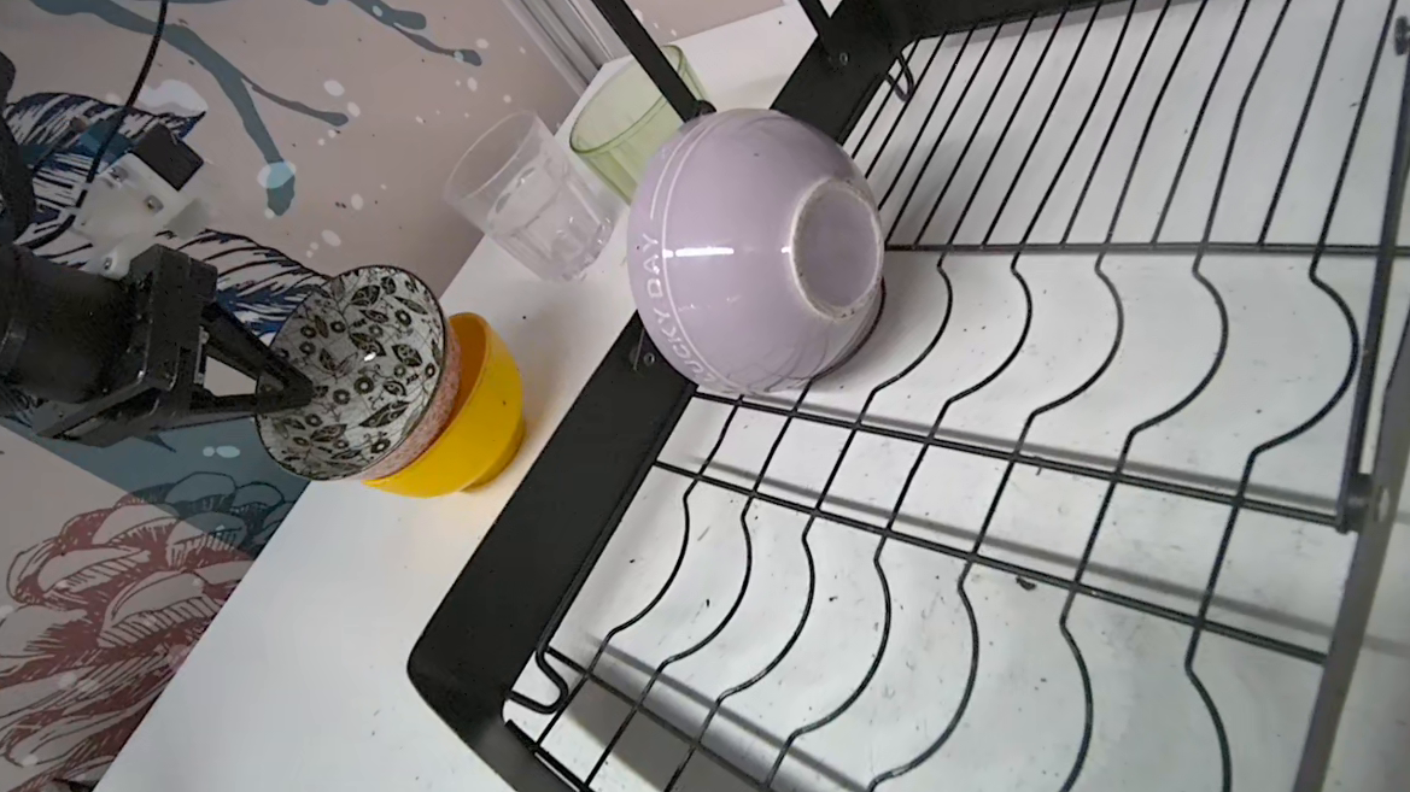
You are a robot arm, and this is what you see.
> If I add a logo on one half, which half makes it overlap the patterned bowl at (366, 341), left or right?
left
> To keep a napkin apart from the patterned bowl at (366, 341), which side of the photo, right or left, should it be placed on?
right
